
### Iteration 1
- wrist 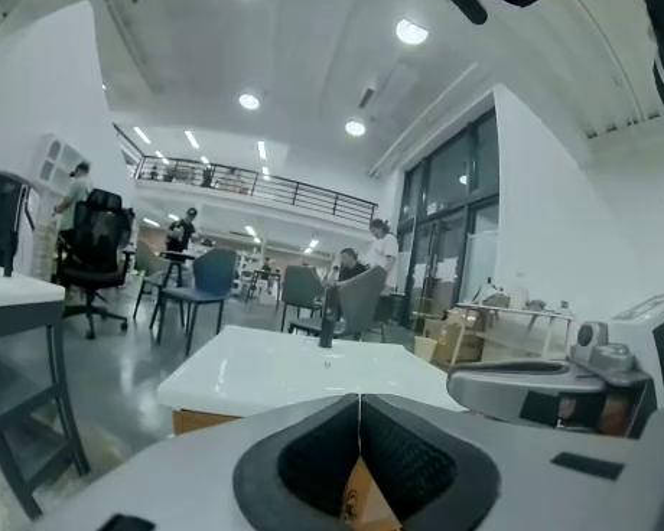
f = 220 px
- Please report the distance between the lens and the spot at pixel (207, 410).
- 0.26 m
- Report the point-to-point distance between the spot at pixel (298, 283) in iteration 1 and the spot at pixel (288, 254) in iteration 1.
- 4.28 m

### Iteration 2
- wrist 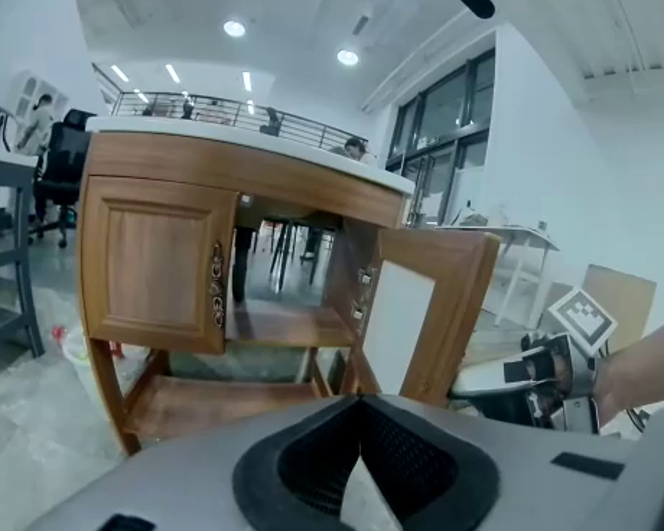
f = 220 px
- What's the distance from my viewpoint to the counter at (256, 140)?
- 0.33 m
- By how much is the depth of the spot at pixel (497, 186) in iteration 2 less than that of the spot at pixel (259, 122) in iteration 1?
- 3.44 m
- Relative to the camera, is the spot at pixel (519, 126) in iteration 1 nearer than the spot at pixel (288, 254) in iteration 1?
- Yes
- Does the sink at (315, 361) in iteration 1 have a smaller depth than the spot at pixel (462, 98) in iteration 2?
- Yes
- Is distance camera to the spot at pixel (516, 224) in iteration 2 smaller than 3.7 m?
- Yes
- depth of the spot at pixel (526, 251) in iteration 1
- 2.06 m
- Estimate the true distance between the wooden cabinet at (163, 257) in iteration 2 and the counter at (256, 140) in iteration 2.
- 0.24 m
